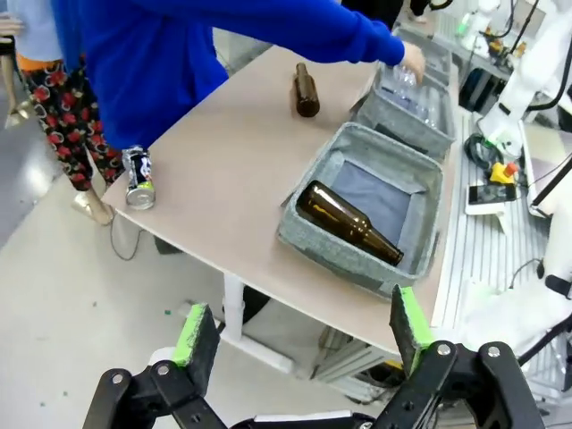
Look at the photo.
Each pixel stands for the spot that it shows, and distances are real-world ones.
| spatial distance pixel (107, 334) to pixel (206, 214) | 99.1 cm |
| further back: pixel (76, 370) or pixel (50, 38) | Pixel (76, 370) |
| pixel (107, 334) depth | 114.2 cm |
| measured depth of pixel (506, 192) | 76.7 cm |
| lens-to-pixel (78, 315) distance | 115.6 cm |
| sensor-to-pixel (281, 283) distance | 48.1 cm |
| direct distance pixel (78, 315)–pixel (506, 192) | 164.3 cm |
| pixel (50, 38) → pixel (281, 283) length | 90.5 cm |
